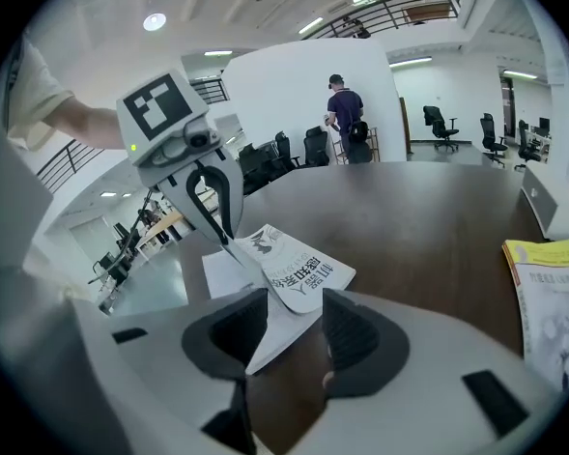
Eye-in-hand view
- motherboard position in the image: no motherboard visible
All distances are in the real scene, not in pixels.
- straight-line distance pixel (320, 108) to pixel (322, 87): 39 centimetres
